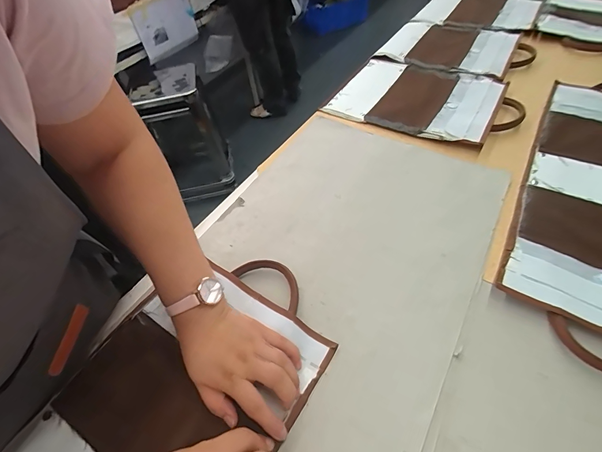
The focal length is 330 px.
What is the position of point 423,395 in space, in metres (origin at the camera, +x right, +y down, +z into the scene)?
(0.127, 0.176, 0.347)

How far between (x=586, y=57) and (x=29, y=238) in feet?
3.430

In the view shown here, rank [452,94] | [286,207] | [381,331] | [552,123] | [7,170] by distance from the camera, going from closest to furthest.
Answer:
[7,170] < [381,331] < [286,207] < [552,123] < [452,94]

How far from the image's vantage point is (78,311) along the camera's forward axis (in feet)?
1.160

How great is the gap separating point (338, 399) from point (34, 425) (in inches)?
12.35

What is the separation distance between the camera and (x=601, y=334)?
362mm

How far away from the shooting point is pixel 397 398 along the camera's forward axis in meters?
0.344

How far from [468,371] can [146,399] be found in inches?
13.67

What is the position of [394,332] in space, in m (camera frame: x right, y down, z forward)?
(0.110, 0.126, 0.392)

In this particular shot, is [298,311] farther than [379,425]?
Yes

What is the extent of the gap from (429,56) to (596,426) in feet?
3.080

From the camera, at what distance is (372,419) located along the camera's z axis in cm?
33.1

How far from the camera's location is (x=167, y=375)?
37.0cm

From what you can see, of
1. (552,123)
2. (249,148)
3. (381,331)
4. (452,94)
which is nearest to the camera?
(381,331)

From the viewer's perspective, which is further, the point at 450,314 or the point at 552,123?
the point at 552,123

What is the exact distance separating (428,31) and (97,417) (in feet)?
3.564

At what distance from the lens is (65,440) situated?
0.337 m

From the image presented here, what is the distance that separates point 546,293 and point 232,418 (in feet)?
1.240

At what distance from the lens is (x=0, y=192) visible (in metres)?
0.183

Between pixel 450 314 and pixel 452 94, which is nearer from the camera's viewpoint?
pixel 450 314

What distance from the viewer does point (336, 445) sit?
32.2 cm

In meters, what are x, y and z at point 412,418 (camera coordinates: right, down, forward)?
(0.111, 0.192, 0.332)

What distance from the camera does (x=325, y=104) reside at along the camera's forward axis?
709 millimetres
